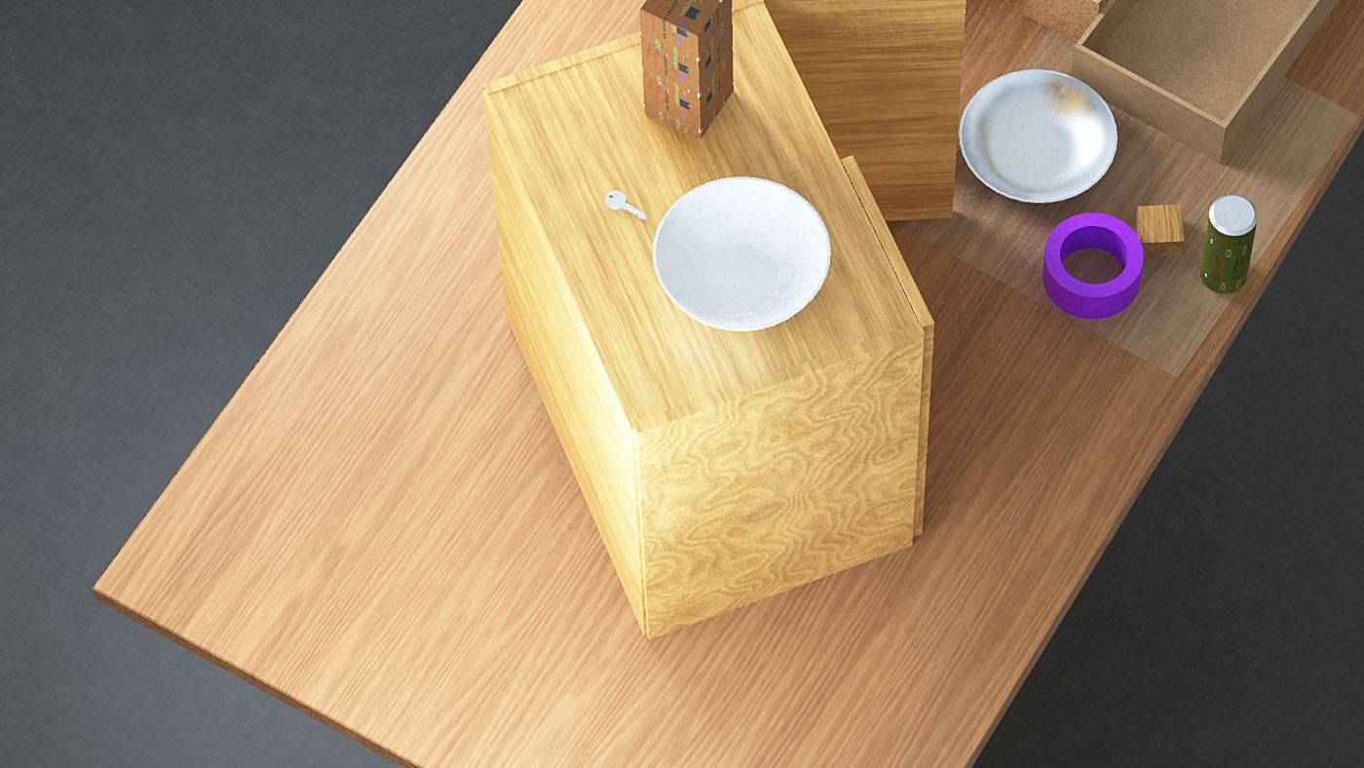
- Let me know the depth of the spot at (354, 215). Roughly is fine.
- It's about 20ft away.
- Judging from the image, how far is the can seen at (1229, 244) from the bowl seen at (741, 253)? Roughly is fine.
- Straight line: 2ft.
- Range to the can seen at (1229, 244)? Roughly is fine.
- 16ft.
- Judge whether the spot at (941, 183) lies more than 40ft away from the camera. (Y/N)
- N
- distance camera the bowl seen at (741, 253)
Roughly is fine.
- 15ft from the camera.
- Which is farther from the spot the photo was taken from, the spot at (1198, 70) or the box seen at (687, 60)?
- Looks like the spot at (1198, 70).
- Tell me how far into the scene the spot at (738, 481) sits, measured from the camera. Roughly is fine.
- I'd estimate 15ft.
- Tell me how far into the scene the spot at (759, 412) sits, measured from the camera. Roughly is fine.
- It's roughly 15ft from the lens.
